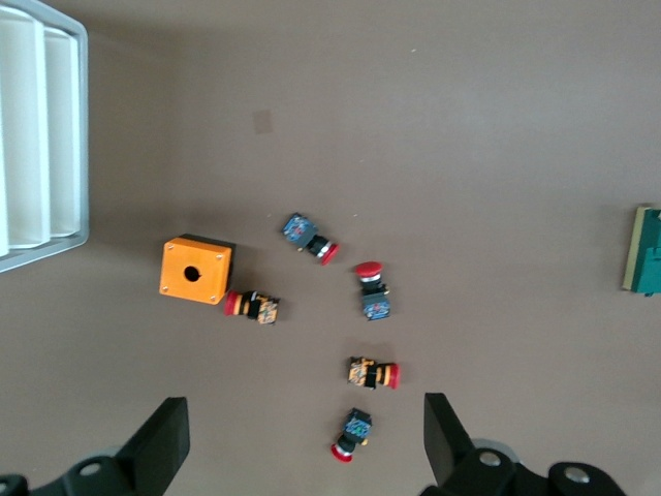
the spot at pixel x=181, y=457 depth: 5.6 inches
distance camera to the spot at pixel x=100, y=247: 22.6 inches
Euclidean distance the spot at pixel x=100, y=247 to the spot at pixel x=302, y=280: 11.6 inches
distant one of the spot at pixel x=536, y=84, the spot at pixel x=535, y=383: The spot at pixel x=535, y=383
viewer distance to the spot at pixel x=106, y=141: 21.2 inches
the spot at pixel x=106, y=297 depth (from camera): 23.3 inches
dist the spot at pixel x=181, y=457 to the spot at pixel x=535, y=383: 24.5 inches
